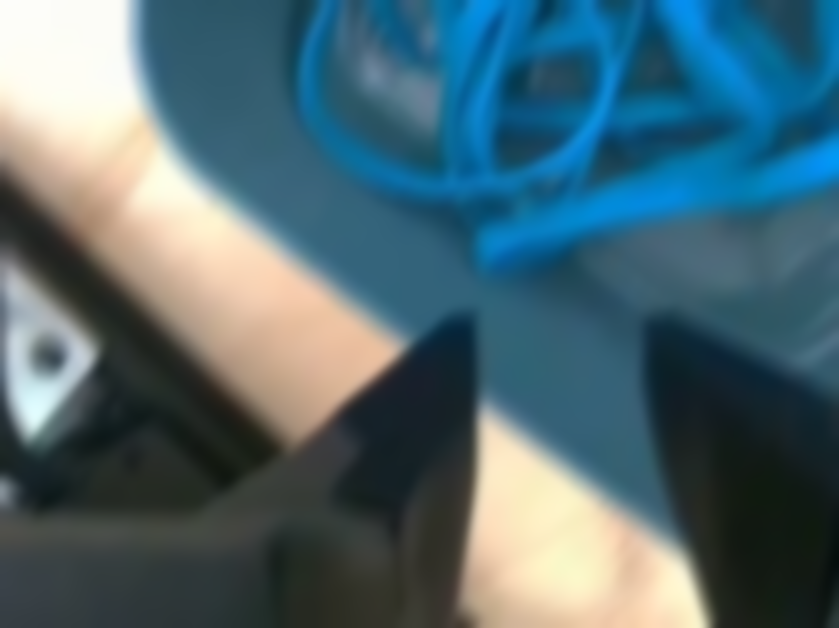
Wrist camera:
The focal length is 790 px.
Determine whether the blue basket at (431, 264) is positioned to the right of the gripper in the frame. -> No
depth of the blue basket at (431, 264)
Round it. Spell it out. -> Fifteen centimetres
